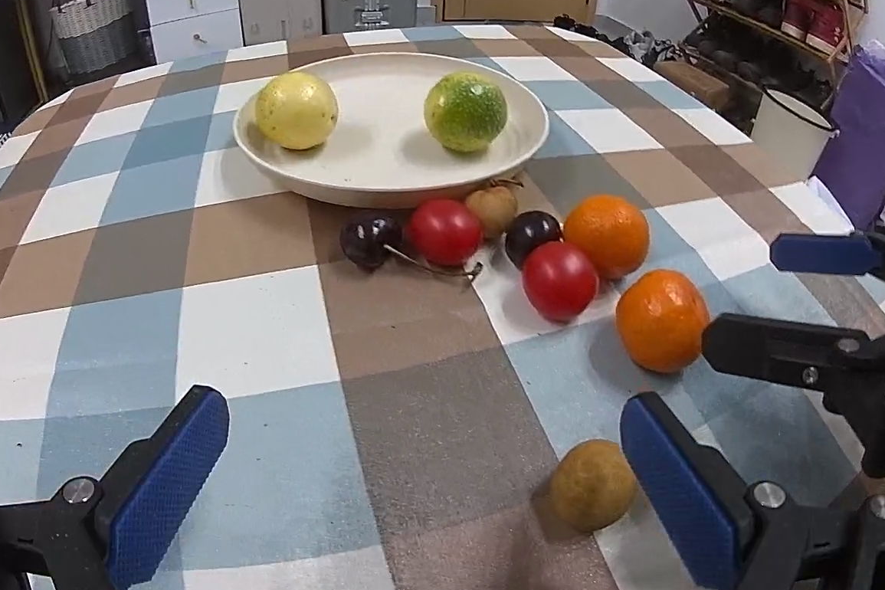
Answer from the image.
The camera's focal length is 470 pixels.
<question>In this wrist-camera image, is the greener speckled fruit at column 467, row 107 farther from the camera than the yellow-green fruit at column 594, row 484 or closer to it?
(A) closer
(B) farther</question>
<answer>(B) farther</answer>
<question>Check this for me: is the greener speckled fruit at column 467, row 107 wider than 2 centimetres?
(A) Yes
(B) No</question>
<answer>(A) Yes</answer>
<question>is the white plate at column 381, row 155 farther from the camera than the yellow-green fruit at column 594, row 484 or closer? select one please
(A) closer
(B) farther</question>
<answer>(B) farther</answer>
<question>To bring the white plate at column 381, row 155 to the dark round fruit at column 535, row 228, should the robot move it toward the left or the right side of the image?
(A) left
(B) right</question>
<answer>(B) right</answer>
